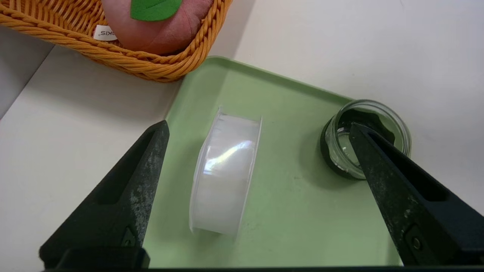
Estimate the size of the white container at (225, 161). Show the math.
True size ≈ 8.4 cm
Edges: (211, 230), (235, 117)
Size in pixels = √((235 − 211)² + (230 − 117)²) = 116 px
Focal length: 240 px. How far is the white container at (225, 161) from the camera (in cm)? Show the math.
Distance from the camera = focal length × true size ÷ size in pixels = 240 × 8.4 ÷ 116 = 17.4 cm
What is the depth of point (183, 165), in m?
0.257
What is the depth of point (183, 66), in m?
0.199
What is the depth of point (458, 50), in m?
0.336
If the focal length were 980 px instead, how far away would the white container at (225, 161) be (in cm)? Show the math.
Distance from the camera = focal length × true size ÷ size in pixels = 980 × 8.4 ÷ 116 = 71.0 cm
